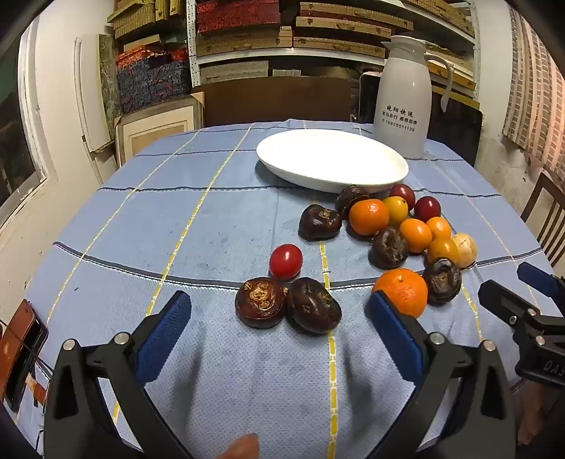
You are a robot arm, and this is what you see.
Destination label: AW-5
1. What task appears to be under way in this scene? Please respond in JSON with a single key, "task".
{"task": "sorting or picking up small round produce"}
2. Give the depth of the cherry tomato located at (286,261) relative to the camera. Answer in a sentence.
I'd say 7.0 inches.
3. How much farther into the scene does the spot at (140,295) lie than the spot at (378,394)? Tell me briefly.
Roughly 2.6 inches farther from the camera.
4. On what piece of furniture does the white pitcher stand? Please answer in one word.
Table
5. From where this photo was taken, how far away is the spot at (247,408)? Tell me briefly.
Roughly 4.2 inches.
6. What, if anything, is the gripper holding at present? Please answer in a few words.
Nothing appears to be held.
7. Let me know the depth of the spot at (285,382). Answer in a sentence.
It's about 4.8 inches away.
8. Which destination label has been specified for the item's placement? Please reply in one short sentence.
The specified destination label is AW-5.
